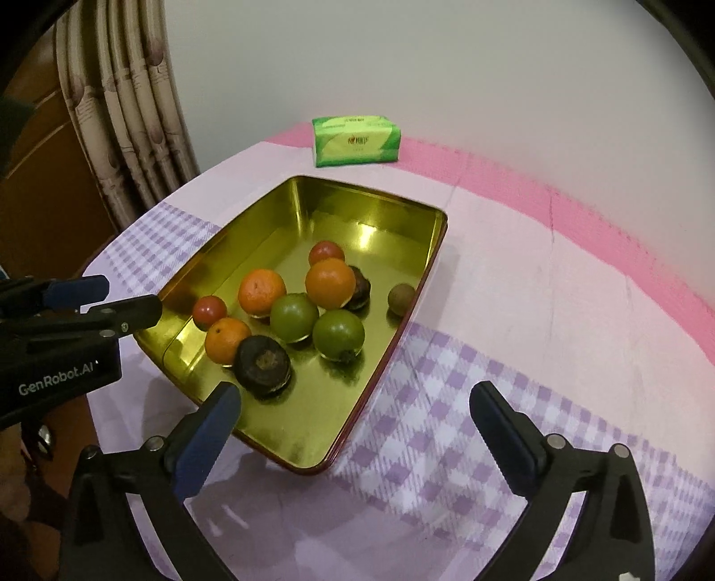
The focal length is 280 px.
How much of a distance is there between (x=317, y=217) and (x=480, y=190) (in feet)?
0.78

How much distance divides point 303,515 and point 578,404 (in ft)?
0.73

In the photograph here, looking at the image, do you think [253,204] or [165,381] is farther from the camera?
[253,204]

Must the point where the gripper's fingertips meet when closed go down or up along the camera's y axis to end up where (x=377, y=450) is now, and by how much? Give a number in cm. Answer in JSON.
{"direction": "down", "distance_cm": 5.3}

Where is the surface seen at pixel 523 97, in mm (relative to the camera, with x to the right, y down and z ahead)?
(272, -338, 287)

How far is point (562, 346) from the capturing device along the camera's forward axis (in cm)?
19.3

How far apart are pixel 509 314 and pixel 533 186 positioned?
312 mm

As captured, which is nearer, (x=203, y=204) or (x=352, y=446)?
(x=352, y=446)

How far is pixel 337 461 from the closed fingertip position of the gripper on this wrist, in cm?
6.4

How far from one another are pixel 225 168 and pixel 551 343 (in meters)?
0.52

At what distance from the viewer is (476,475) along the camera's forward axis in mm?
137

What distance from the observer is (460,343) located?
7.76 inches

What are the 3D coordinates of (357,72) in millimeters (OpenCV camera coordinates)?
(2, -456, 396)

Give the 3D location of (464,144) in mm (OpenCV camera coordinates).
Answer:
(195, -291, 409)

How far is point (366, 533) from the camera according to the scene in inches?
4.74

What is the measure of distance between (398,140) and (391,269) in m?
0.25

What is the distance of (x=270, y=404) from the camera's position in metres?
0.17

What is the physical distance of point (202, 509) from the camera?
0.13 meters

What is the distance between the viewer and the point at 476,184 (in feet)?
1.17

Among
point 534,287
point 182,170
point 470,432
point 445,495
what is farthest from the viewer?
point 182,170

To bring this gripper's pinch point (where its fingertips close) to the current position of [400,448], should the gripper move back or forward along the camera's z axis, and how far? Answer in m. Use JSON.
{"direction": "forward", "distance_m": 0.023}

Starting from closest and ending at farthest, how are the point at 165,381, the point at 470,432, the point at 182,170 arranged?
the point at 470,432 → the point at 165,381 → the point at 182,170

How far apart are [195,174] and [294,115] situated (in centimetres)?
64.1

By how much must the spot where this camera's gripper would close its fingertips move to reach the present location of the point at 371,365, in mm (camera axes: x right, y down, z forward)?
(10, 6, 61)

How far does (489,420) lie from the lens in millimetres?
84

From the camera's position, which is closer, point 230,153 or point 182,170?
point 230,153

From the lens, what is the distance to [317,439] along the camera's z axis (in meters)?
0.16
